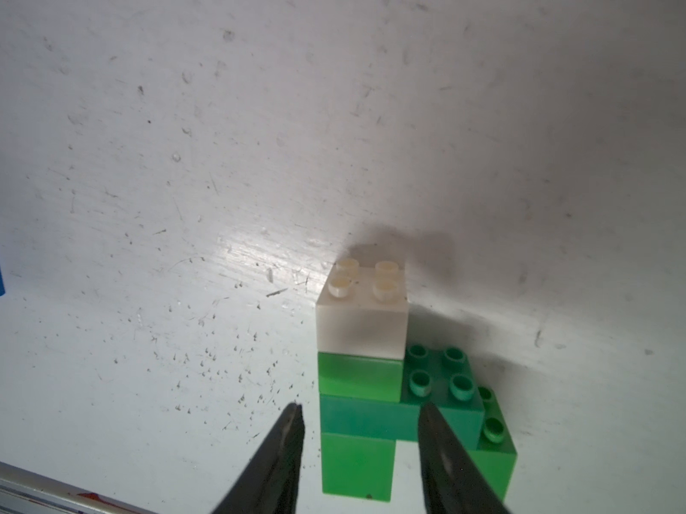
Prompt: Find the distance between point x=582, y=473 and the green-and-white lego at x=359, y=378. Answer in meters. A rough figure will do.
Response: 0.15 m

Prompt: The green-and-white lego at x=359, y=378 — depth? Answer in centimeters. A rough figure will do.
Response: 11 cm

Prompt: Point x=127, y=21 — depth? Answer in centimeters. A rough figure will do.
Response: 11 cm

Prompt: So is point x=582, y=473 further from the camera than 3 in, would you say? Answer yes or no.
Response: yes

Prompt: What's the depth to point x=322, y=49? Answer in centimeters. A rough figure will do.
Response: 10 cm

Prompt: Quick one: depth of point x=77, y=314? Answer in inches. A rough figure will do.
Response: 6 in

